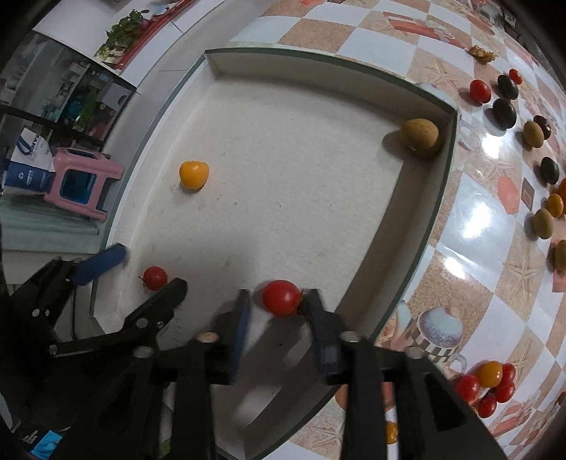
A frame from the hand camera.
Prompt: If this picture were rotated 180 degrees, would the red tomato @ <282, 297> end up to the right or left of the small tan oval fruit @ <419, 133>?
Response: right

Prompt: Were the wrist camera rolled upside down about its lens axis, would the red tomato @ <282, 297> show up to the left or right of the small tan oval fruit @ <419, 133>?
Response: right

